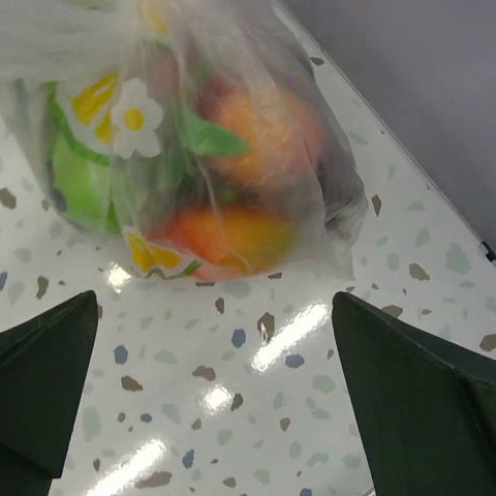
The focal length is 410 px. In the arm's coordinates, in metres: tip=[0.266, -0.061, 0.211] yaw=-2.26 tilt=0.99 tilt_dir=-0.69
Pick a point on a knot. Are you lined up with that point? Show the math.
Knot: pixel (14, 42)
Going straight down, the gripper lands at: (217, 301)
Gap right in the picture ~ -0.083 m
Gap up in the picture ~ 0.107 m
Picture right, in the arm's axes = (cos(yaw), sin(yaw)) = (cos(-2.26), sin(-2.26)) = (-0.636, -0.772)
Picture up, in the arm's axes = (-sin(yaw), cos(yaw)) = (0.772, -0.636)
Move = gap right * picture right + gap up * picture up = -0.083 * (-0.636, -0.772) + 0.107 * (0.772, -0.636) = (0.135, -0.004) m
Target = tip + move = (0.266, -0.061) + (0.135, -0.004) = (0.401, -0.065) m
Length of the move = sqrt(0.135**2 + (-0.004)**2) = 0.135 m
Lined up (within 0.02 m)? 0.135 >= 0.02, so no
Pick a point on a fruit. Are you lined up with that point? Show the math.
Fruit: pixel (230, 233)
Going straight down, the gripper lands at: (217, 301)
Gap right in the picture ~ 0.008 m
Gap up in the picture ~ 0.040 m
Picture right, in the arm's axes = (cos(yaw), sin(yaw)) = (cos(-2.26), sin(-2.26)) = (-0.636, -0.772)
Picture up, in the arm's axes = (-sin(yaw), cos(yaw)) = (0.772, -0.636)
Move = gap right * picture right + gap up * picture up = 0.008 * (-0.636, -0.772) + 0.040 * (0.772, -0.636) = (0.026, -0.032) m
Target = tip + move = (0.266, -0.061) + (0.026, -0.032) = (0.292, -0.093) m
Length of the move = sqrt(0.026**2 + (-0.032)**2) = 0.041 m
Lined up (within 0.02 m)? 0.041 >= 0.02, so no
